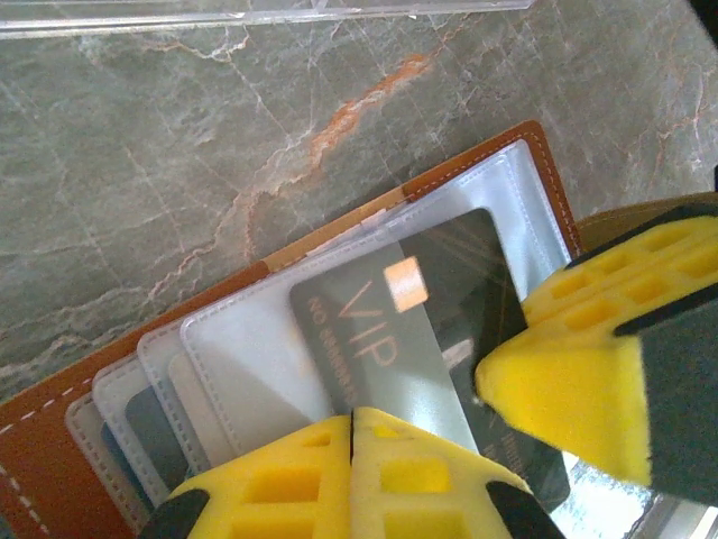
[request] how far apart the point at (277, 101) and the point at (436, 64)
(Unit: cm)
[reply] Approx. 5.8 cm.
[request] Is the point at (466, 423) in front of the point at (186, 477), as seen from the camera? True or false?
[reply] False.
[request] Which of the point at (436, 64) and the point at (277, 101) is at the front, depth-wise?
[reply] The point at (277, 101).
